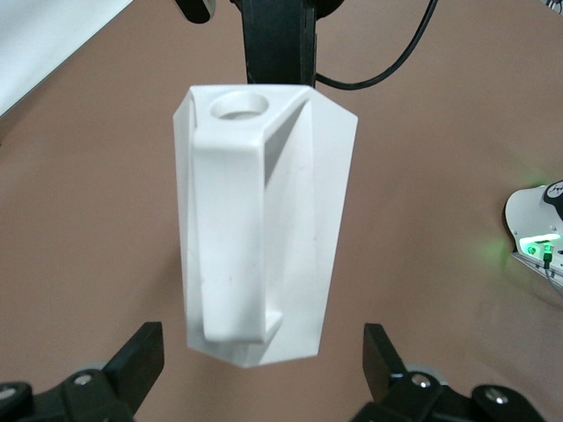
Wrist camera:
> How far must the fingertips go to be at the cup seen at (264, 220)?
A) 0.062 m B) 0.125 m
A)
